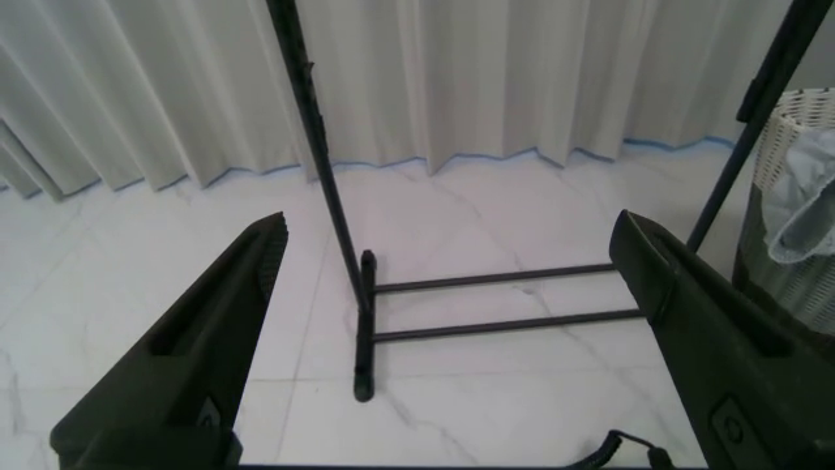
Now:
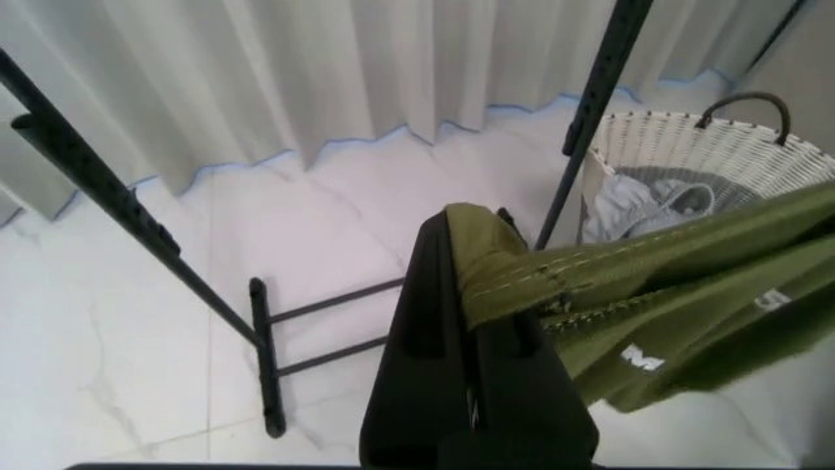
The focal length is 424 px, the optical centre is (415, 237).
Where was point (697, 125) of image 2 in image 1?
out of view
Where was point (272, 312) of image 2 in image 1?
[379, 283]
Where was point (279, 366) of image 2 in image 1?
[378, 332]
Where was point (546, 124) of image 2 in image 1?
[688, 164]
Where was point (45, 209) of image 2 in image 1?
[203, 177]
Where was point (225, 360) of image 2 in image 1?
[325, 320]
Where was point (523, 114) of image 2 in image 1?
[662, 153]
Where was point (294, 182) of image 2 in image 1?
[418, 182]
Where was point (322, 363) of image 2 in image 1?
[423, 340]
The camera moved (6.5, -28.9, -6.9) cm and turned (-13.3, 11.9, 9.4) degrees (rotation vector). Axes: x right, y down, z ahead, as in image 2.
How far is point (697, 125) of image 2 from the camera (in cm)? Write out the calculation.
In image 1: out of view, so can't triangulate
Depth ≈ 81.9 cm
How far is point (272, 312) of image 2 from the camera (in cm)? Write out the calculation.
In image 1: (379, 283)
Lens distortion: small
Corrected for the turn = (379, 283) rotated by (13.3, -11.9, -9.4) degrees = (288, 197)
Shift in y = 197 − 312 = -115 px
Pixels from centre = 197 − 237 = -40 px
Depth = (focal length × move down − pixels from centre × move ahead) ÷ shift = (424 × (-28.9) − (-40) × (-6.9)) ÷ (-115) = (-12253.6 − 276) ÷ (-115) = -12529.6 ÷ (-115) = 109.0 cm
